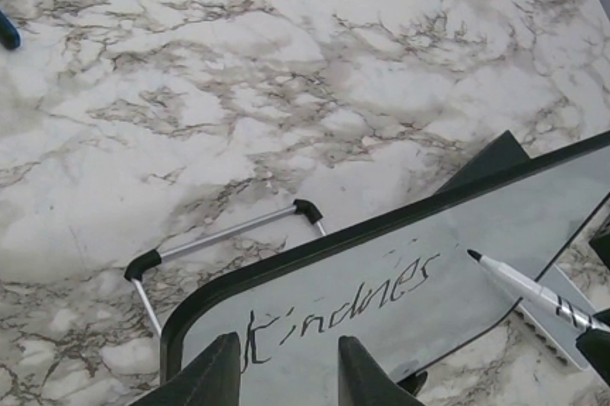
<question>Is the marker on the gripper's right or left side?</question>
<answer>right</answer>
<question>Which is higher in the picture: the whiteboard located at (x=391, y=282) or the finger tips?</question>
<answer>the whiteboard located at (x=391, y=282)</answer>
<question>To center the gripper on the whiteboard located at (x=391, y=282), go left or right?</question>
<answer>right</answer>
